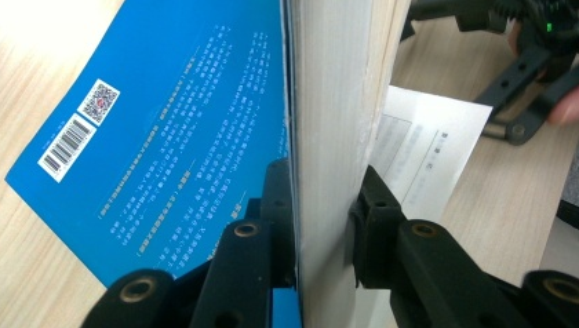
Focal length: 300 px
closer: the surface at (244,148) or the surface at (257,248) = the surface at (257,248)
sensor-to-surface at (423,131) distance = 18.8cm
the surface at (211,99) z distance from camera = 23.4cm
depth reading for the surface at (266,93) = 23.6cm
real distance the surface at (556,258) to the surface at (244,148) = 29.0cm
